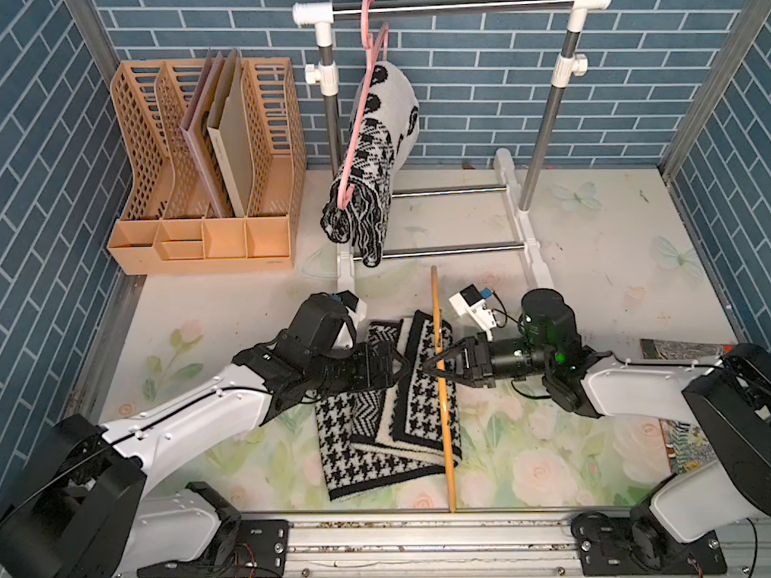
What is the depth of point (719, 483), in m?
0.528
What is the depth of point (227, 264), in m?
1.019
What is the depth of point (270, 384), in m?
0.599
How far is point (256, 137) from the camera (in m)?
1.107
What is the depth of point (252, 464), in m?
0.827
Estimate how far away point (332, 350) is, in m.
0.711
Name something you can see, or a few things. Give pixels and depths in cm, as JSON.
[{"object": "beige folder", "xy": [230, 137], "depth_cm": 89.4}, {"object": "purple folder", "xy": [204, 150], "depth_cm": 91.9}]
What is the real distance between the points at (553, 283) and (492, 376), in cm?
31.5
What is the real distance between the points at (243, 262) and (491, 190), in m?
0.540
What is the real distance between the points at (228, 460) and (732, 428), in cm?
69.1
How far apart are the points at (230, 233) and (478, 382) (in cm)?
55.4
